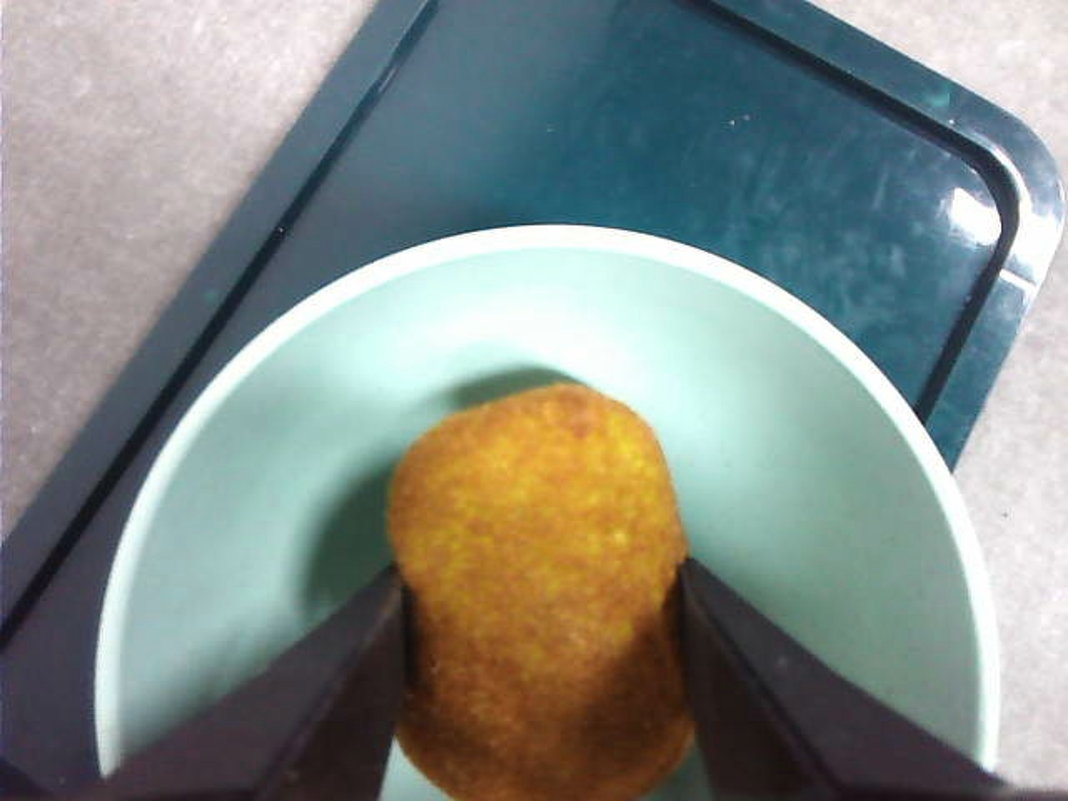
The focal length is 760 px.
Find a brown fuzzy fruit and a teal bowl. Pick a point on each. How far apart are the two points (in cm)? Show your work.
Brown fuzzy fruit: pixel (543, 553), depth ≈ 10.5 cm
Teal bowl: pixel (836, 484), depth ≈ 12.4 cm
Difference across the image ≈ 4.8 cm
Depth difference = 12.4 − 10.5 = 1.9 cm
Total distance = √(difference across the image² + depth difference²) = √(4.8² + 1.9²) = 5.2 cm
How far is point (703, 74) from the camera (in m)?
0.182
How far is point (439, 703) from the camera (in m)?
0.107
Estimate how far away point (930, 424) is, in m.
0.165
